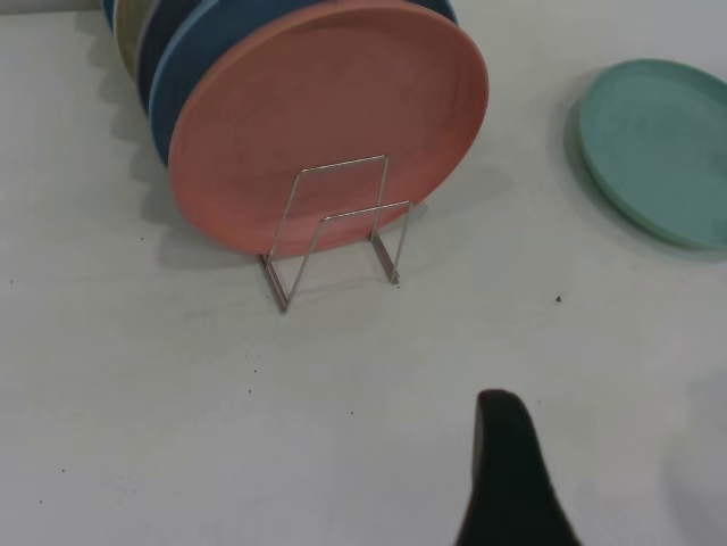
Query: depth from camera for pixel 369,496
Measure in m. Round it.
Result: 0.43 meters.
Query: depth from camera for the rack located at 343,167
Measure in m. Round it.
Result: 0.47 meters.
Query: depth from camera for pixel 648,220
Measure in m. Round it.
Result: 0.56 meters.
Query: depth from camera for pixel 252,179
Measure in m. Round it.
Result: 0.44 meters.
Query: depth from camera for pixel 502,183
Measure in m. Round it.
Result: 0.57 meters.
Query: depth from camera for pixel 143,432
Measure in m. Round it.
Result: 0.42 meters.
